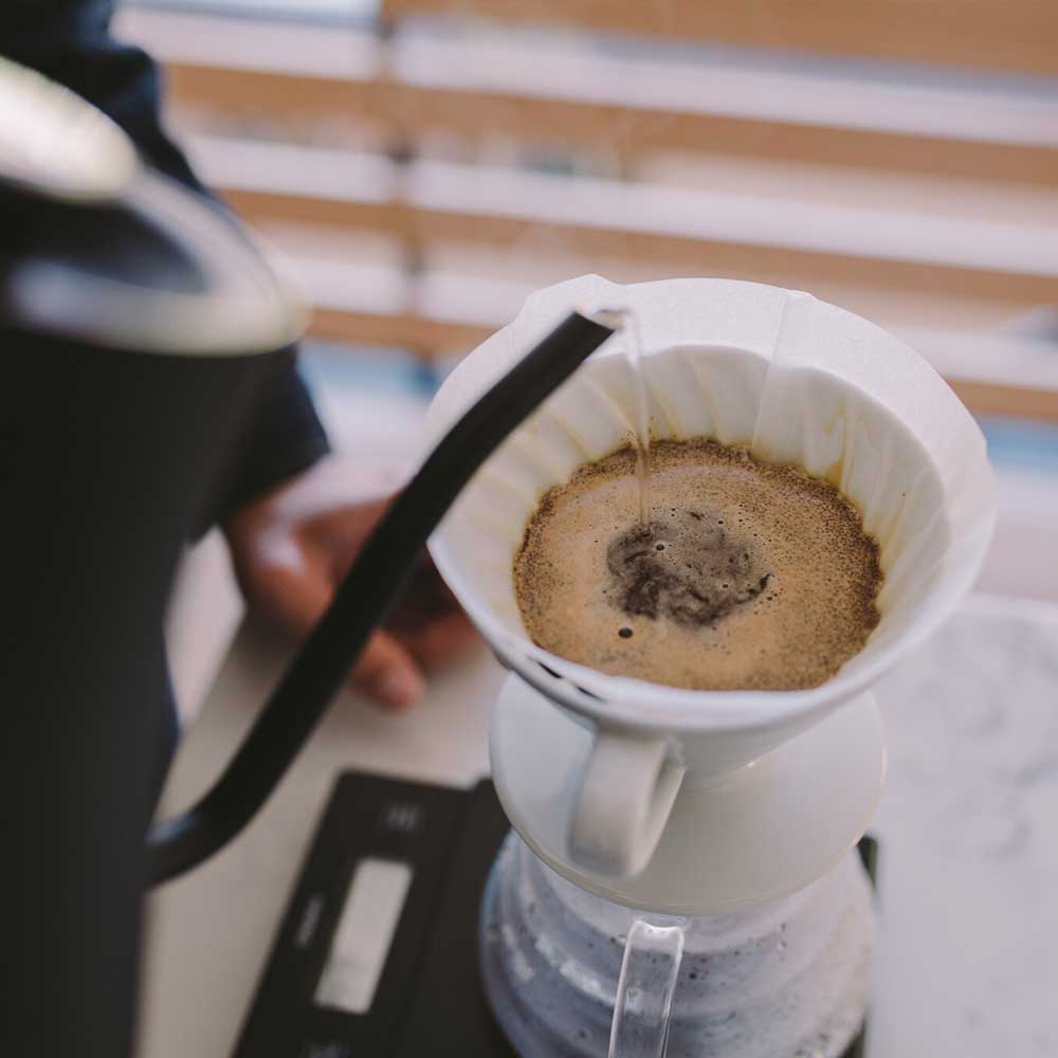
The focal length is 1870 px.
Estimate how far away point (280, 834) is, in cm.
50.9
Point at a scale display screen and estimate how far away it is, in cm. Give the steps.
Position in the image: (363, 934)
Opposite edges: (338, 1009), (388, 859)
Span in pixels = sqrt((388 - 338)^2 + (1009 - 859)^2) = 158 px
Actual span: about 4.0 cm
Distance from the camera = focal length * actual span / span in pixels = 1870 * 4.0 / 158 = 47.3 cm
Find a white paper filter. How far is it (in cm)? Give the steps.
Position in the image: (729, 398)
Opposite edges: (433, 436), (987, 461)
Span in pixels = sqrt((987 - 433)^2 + (461 - 436)^2) = 555 px
Actual span: about 11.5 cm
Distance from the camera = focal length * actual span / span in pixels = 1870 * 11.5 / 555 = 38.7 cm
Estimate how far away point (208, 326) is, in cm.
28.0
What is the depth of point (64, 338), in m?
0.28
